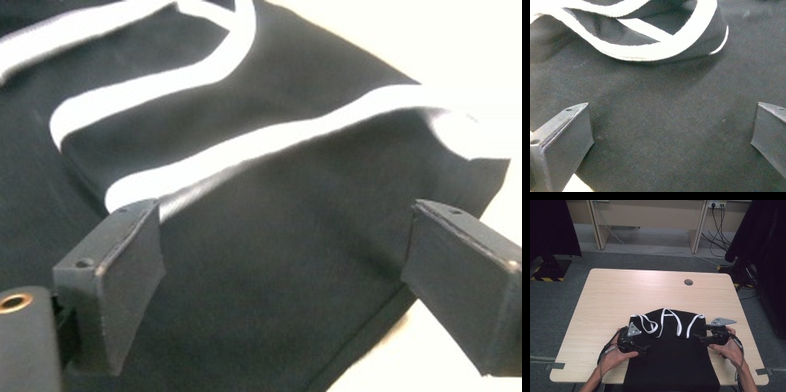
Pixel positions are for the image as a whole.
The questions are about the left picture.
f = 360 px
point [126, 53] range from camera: 19 cm
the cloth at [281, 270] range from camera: 13 cm
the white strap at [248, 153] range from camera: 16 cm
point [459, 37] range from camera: 19 cm
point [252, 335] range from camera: 11 cm
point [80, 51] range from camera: 19 cm
